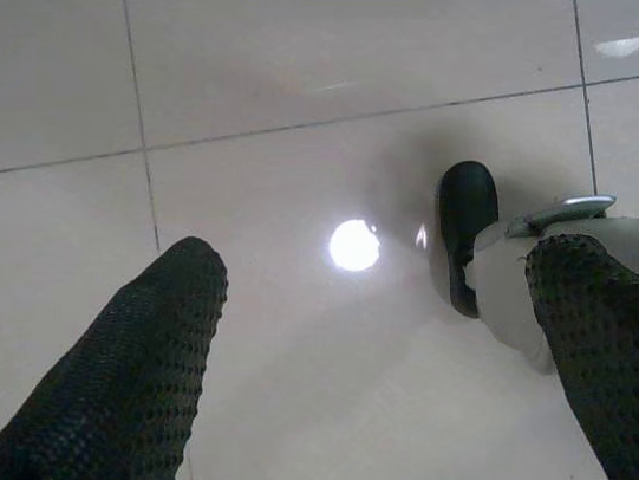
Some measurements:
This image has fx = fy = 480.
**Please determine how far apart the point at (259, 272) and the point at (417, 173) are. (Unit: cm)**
23cm

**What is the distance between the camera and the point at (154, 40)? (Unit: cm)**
58cm

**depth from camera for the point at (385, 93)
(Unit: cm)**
56cm

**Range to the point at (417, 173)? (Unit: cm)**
58cm

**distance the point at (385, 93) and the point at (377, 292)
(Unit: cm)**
24cm

